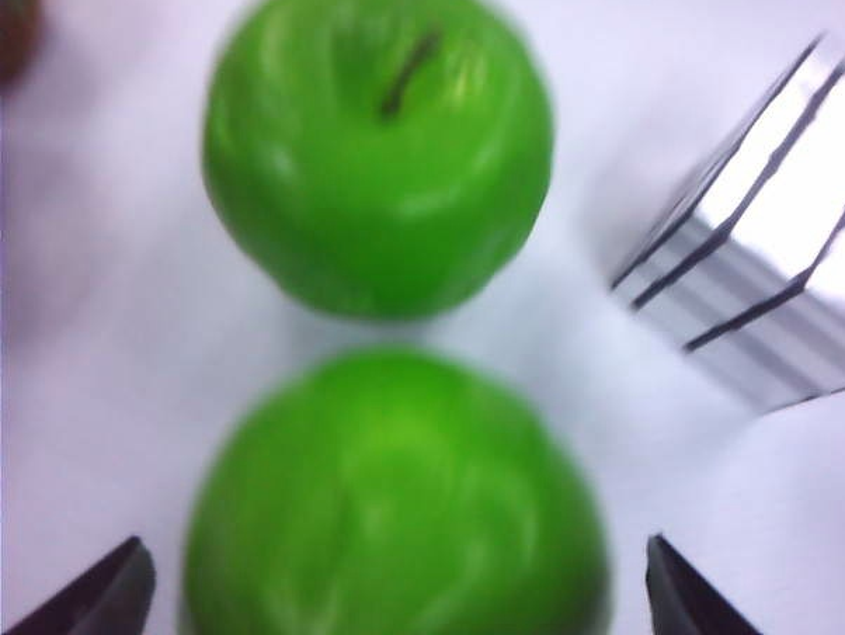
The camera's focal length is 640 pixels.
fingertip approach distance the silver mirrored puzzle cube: 60 mm
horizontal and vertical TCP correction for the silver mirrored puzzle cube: 74 mm to the right, then 14 mm up
